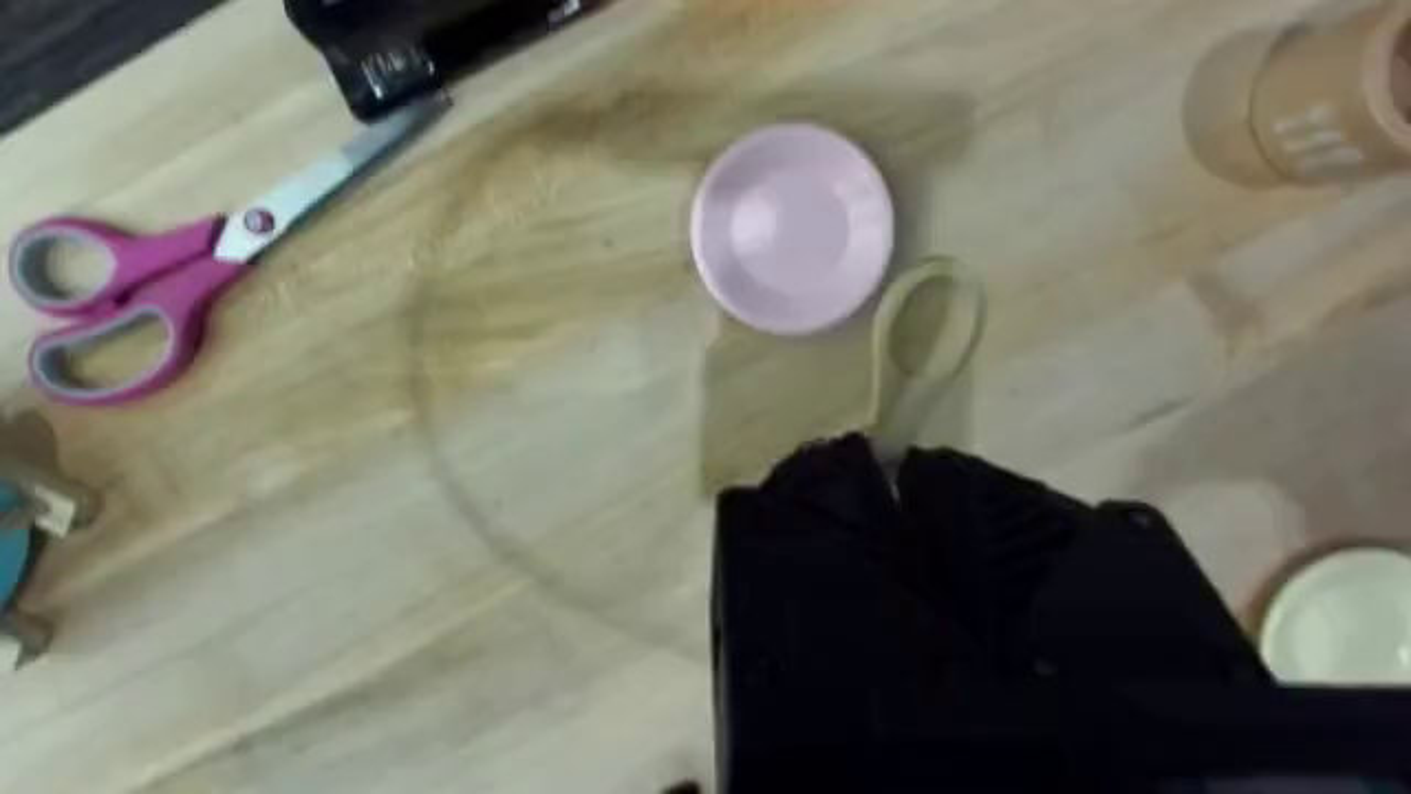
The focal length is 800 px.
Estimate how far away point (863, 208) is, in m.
0.315
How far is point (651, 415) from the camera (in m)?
0.338
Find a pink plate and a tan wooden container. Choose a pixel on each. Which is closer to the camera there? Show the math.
Pink plate: pixel (792, 228), depth ≈ 31.9 cm
Tan wooden container: pixel (1301, 100), depth ≈ 28.3 cm
Comparison: 28.3 < 31.9
Answer: tan wooden container
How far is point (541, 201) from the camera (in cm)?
32.7
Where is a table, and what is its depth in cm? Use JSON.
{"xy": [552, 550], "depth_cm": 34.8}
